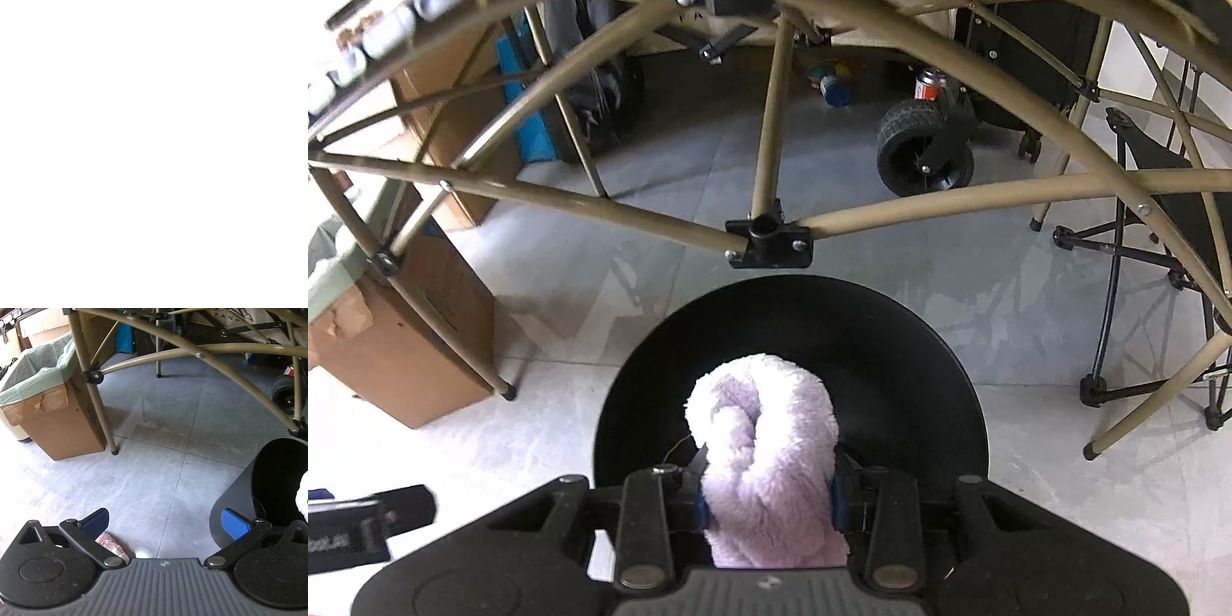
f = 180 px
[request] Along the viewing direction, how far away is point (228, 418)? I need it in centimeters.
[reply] 62.6 cm
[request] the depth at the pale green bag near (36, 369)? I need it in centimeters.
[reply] 42.5 cm
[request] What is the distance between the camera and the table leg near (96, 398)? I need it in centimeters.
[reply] 35.6 cm
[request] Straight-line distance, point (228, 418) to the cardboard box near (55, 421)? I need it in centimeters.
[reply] 59.2 cm
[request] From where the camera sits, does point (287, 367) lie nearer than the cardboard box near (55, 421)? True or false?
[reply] false
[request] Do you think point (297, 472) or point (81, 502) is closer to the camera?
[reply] point (297, 472)
